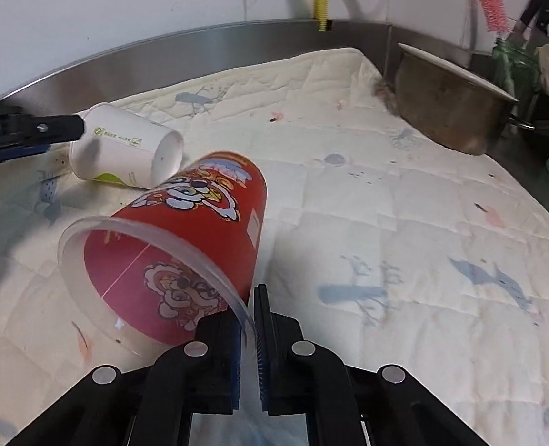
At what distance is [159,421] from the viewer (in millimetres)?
51

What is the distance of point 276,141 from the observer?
302mm

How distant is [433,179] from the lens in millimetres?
266

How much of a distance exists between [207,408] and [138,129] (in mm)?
206

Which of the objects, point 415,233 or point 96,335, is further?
point 415,233

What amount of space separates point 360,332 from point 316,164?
0.166m

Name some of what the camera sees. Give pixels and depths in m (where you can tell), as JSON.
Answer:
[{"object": "dull metal pot", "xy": [449, 109], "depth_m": 0.288}, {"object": "quilted cream cloth", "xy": [410, 228], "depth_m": 0.217}, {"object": "pink brush", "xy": [491, 4]}]

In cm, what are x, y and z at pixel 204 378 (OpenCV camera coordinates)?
(-1.9, 4.4, 7.3)

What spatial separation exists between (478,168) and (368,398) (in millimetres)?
333

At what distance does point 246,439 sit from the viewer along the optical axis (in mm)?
114

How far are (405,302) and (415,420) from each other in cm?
12.9

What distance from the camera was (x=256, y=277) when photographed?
0.599 feet

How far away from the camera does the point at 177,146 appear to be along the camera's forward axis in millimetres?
230

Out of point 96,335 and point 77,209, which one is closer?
point 96,335

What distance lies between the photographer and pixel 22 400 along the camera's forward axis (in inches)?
4.02

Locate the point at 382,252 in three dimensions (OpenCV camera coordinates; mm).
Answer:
(78, 21, 199)

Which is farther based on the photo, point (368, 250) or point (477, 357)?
point (368, 250)

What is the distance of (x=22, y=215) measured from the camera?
209 millimetres
